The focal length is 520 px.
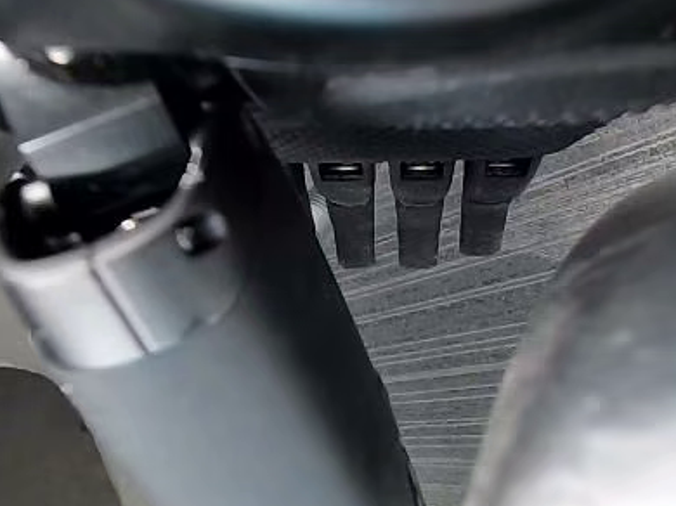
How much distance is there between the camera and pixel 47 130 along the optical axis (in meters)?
0.056

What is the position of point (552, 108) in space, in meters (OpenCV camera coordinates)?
(0.025, -0.016, 0.061)

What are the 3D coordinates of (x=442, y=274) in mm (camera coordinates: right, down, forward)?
(140, 30, 691)

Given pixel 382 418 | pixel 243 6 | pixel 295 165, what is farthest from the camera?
pixel 295 165

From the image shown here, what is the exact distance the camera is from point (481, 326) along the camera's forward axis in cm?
66.5

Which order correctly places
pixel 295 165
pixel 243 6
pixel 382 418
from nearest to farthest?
pixel 243 6
pixel 382 418
pixel 295 165

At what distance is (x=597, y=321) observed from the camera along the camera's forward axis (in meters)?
0.104

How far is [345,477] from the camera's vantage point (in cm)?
6.4

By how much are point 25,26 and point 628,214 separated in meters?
0.128

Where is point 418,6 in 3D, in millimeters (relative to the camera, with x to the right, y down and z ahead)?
(7, -20, 45)

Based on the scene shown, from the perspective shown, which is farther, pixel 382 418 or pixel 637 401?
pixel 637 401

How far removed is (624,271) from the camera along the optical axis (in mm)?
102

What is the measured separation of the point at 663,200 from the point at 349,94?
10.1 centimetres

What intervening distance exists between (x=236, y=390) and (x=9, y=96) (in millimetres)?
35

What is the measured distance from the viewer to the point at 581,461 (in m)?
0.107

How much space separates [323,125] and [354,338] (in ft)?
0.092

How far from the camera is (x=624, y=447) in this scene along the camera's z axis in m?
0.104

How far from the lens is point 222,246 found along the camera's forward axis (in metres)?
0.051

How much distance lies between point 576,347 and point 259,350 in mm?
103

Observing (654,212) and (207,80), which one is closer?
(207,80)

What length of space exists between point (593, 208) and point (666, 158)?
3.26 inches

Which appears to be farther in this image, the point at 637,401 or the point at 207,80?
the point at 637,401

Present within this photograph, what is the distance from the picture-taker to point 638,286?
0.096 metres
